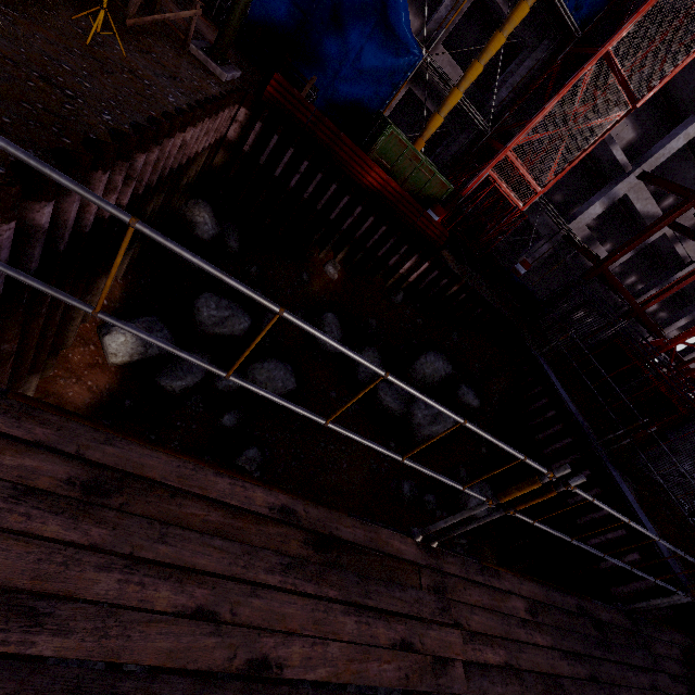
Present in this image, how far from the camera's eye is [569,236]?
19.0 meters

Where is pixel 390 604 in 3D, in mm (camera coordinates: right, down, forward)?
(300, 1797, 2432)

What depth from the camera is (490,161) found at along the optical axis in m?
14.7

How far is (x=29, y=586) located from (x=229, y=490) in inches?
37.6

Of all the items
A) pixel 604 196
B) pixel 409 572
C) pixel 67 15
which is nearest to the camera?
pixel 409 572

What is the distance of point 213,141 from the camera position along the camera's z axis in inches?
336

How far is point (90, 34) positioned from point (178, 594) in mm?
6716

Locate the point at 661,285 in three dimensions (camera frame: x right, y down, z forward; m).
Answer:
(19.54, -3.88, 21.59)

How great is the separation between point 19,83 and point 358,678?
18.7 feet

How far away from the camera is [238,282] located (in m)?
1.41

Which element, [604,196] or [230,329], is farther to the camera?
[604,196]

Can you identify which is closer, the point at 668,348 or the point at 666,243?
the point at 668,348

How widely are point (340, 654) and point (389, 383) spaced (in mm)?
8786

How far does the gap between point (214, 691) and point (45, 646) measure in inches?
28.8

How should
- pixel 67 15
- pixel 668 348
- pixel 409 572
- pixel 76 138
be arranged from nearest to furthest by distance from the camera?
pixel 409 572
pixel 76 138
pixel 67 15
pixel 668 348

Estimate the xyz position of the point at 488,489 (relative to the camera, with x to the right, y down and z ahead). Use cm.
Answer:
(407, 410, 1005)

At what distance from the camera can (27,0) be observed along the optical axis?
448 centimetres

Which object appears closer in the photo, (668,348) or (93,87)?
(93,87)

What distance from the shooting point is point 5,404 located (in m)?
1.73

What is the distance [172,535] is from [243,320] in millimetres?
7752

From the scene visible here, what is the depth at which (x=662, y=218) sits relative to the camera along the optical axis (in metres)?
15.3

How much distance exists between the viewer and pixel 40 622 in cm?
138

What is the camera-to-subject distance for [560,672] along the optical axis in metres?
3.13
